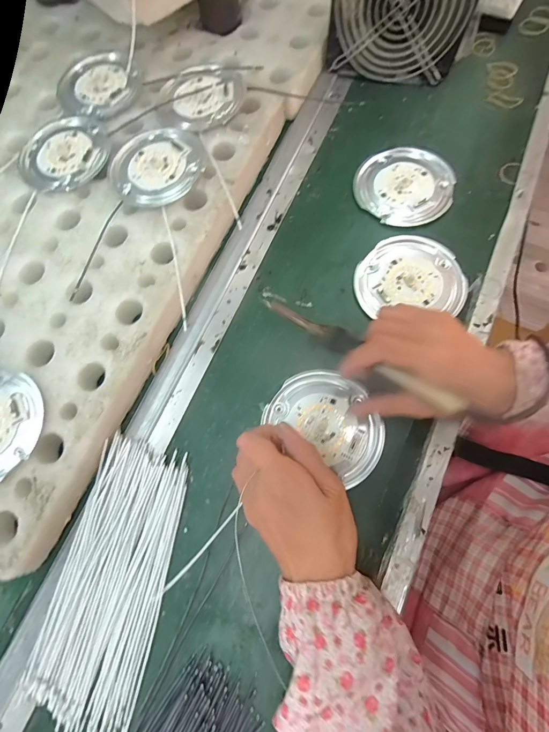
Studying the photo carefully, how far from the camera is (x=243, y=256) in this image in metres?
0.36

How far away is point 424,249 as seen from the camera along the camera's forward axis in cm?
34.7

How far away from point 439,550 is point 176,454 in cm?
29.8

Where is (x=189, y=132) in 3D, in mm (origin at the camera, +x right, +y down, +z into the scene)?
(-95, -260, 370)

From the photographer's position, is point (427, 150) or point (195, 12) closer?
point (427, 150)

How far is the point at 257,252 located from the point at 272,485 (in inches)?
9.77

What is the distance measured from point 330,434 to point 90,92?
490 millimetres

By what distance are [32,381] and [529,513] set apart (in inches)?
18.85

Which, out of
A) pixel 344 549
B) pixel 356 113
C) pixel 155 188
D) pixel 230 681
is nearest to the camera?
pixel 344 549

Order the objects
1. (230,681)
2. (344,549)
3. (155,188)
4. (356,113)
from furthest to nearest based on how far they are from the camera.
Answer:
(356,113) → (155,188) → (230,681) → (344,549)

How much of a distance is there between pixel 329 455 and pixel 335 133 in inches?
15.34

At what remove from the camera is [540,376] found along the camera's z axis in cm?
24.9

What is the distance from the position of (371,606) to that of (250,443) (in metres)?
0.13

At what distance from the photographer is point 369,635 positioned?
201 mm

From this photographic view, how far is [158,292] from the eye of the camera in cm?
32.3

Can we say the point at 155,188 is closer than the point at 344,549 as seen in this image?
No

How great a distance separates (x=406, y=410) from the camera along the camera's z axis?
26.1 centimetres

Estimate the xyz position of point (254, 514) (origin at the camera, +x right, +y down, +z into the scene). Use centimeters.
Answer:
(-1.5, 10.8, 24.0)

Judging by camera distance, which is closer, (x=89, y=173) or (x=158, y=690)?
(x=158, y=690)

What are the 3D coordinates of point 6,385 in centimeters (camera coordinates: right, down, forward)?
(-24.4, 1.7, 30.3)

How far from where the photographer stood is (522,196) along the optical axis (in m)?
0.35

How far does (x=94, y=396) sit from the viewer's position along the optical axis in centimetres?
29.6

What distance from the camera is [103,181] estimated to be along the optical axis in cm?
36.3
